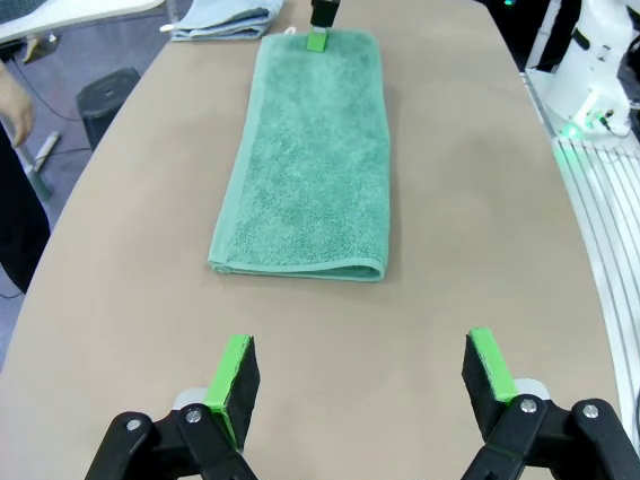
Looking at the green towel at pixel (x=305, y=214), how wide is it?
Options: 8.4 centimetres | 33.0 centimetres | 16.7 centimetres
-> 16.7 centimetres
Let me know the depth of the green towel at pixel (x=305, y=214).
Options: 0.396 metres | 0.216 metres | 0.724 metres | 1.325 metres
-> 0.396 metres
